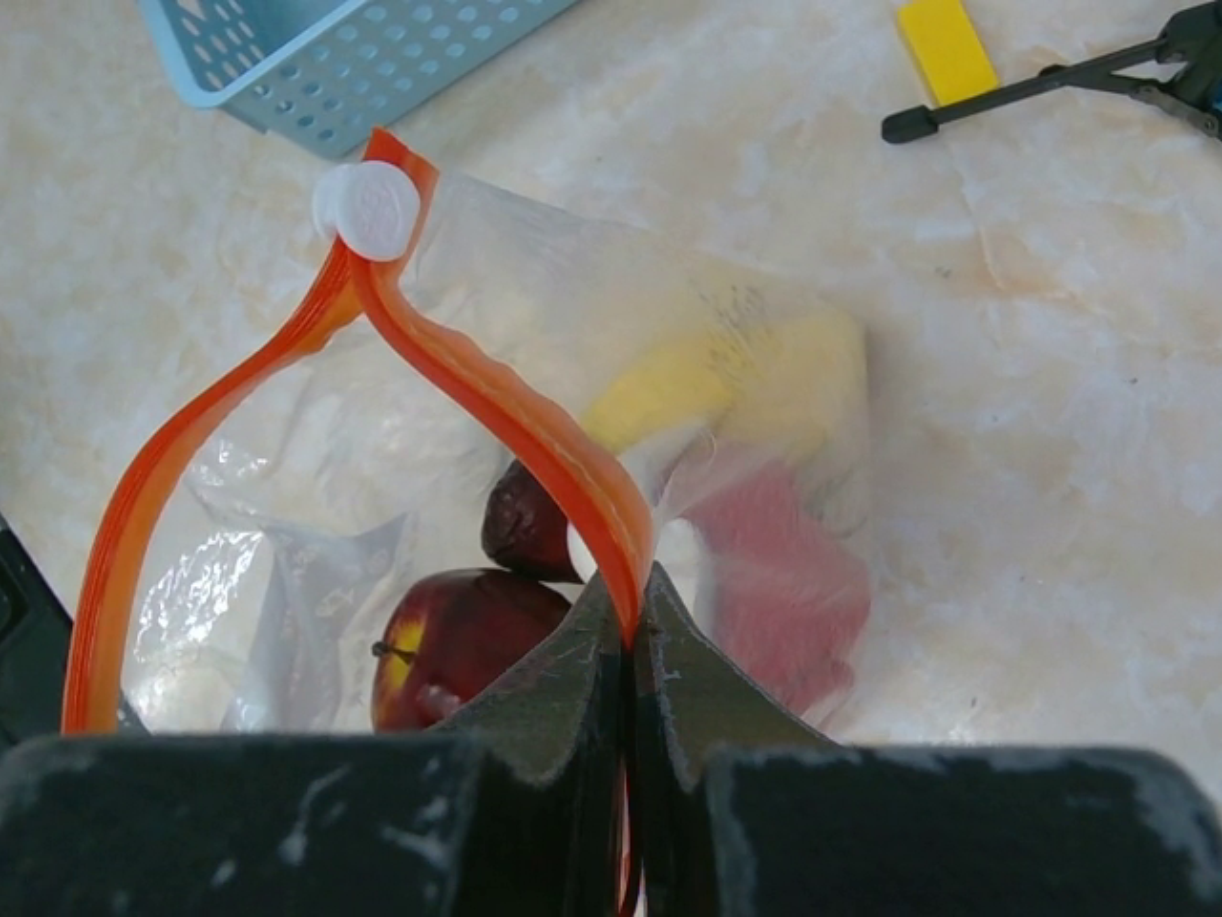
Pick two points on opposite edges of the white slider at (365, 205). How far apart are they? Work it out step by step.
True span ≈ 1.5 cm
Edges: (351, 248), (379, 163)
Span in the image = √((379 - 351)² + (248 - 163)²) = 89 px
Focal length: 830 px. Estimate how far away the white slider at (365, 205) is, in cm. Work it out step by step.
Depth = focal length · true span / span in the image = 830 · 1.5 / 89 = 14.0 cm
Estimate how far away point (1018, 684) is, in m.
0.335
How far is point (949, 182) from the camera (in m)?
0.352
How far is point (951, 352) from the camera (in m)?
0.348
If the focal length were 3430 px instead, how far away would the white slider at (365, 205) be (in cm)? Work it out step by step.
Depth = focal length · true span / span in the image = 3430 · 1.5 / 89 = 57.8 cm
